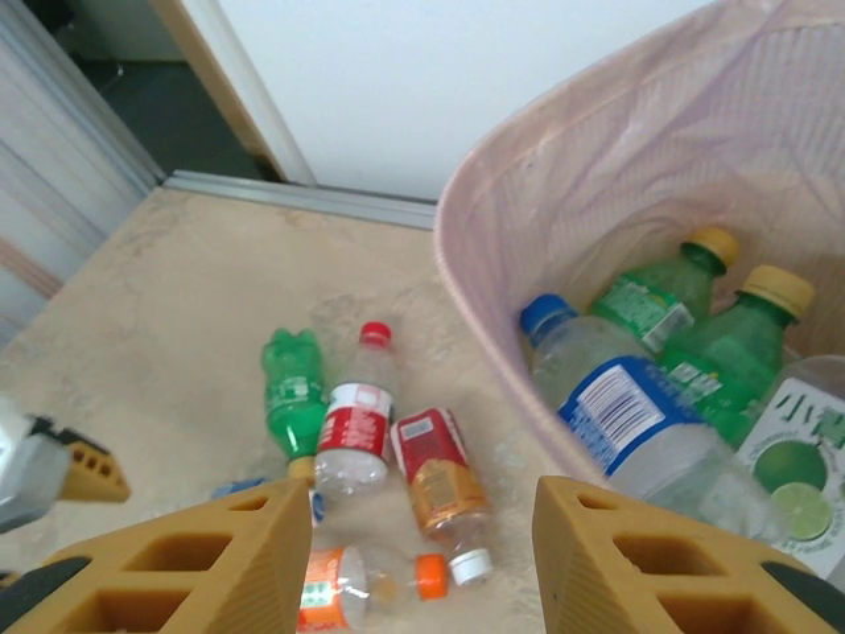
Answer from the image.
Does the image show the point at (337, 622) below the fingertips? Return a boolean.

true

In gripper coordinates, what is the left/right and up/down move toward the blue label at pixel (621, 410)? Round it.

right 9cm, down 7cm

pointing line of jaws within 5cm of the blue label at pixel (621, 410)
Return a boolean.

false

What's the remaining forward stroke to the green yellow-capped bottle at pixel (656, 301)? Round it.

21cm

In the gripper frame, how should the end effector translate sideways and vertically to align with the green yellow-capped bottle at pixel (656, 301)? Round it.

right 14cm, down 6cm

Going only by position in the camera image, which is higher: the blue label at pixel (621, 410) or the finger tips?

the blue label at pixel (621, 410)

